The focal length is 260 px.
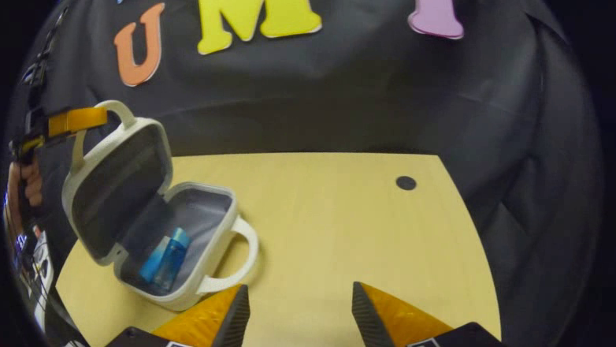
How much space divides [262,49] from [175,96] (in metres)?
0.334

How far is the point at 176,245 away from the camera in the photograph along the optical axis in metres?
0.421

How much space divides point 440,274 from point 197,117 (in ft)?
2.681

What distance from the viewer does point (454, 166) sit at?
77.8 centimetres

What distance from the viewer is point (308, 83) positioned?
2.205 feet

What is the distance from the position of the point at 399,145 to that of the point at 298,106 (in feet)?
1.077

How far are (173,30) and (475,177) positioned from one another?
1127mm

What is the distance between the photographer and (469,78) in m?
0.588

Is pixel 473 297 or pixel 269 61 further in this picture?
pixel 269 61

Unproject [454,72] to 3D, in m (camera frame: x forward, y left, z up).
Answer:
(0.586, -0.402, 0.326)

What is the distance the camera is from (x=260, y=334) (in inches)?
12.28

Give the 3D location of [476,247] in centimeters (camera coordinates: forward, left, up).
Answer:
(42.4, -34.4, -15.4)

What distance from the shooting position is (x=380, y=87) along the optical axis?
0.650 metres

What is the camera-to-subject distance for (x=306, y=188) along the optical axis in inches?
25.07

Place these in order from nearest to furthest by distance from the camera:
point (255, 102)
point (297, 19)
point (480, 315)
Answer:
point (480, 315) < point (297, 19) < point (255, 102)

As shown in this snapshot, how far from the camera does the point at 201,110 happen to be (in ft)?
2.481

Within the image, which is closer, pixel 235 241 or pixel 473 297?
pixel 473 297

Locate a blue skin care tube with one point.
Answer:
(165, 259)
